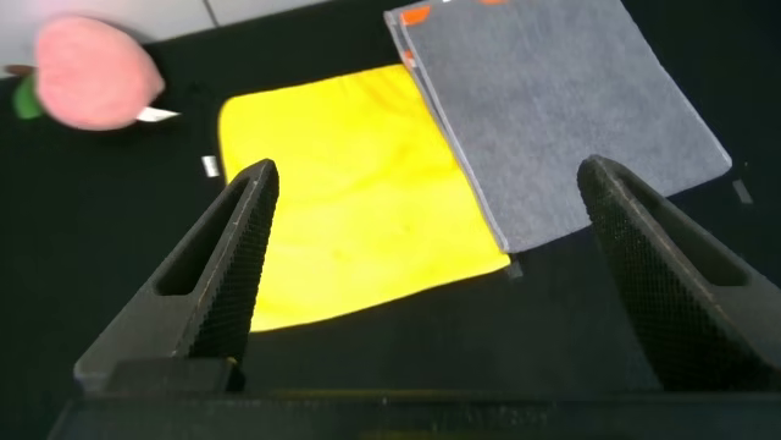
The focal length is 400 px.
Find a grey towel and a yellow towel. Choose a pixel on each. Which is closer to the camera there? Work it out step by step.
Grey towel: at (549, 89), depth: about 50.9 cm
Yellow towel: at (381, 234), depth: about 43.1 cm
Compare the depths: 43.1 < 50.9
Closer: yellow towel
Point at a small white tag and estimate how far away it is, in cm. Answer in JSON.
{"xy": [150, 115], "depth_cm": 42.3}
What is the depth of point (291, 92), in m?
0.467
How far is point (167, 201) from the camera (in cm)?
41.7
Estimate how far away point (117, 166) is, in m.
0.424
